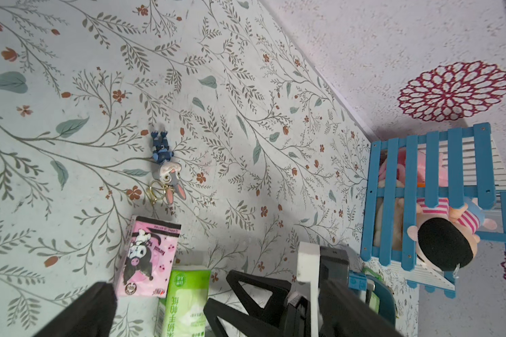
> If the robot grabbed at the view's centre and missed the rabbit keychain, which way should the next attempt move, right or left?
Left
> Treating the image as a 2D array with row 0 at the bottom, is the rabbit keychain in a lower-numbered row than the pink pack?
No
